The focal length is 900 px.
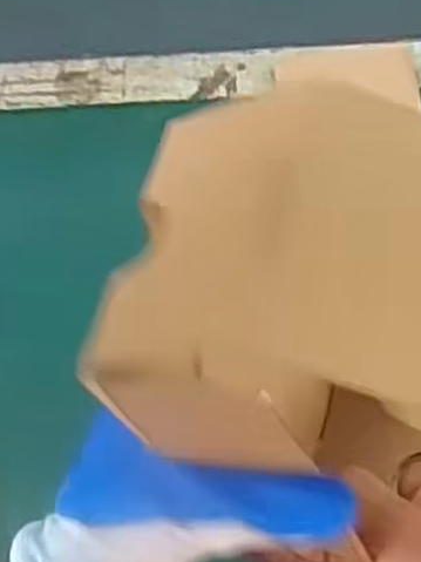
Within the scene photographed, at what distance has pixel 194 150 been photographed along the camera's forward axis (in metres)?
0.272

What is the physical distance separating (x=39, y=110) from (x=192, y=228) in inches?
16.00

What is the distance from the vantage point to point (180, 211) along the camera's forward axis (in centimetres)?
26.2

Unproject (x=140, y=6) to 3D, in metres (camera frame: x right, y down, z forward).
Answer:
(-0.050, -0.191, 0.664)

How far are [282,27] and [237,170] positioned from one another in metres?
0.430

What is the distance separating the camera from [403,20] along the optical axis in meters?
0.668

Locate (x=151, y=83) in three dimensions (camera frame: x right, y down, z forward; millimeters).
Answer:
(-40, -133, 638)

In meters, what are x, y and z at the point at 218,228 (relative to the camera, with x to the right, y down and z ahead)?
(0.002, -0.014, 0.249)

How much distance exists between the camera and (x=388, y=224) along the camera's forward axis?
24.2 cm

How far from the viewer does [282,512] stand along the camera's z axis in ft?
0.859

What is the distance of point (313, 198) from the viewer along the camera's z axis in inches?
9.46

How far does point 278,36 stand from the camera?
656 mm

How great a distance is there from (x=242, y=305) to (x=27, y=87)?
442 mm

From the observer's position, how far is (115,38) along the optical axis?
2.158ft

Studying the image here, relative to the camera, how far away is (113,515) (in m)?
0.285

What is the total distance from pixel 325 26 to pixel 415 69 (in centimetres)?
7.2
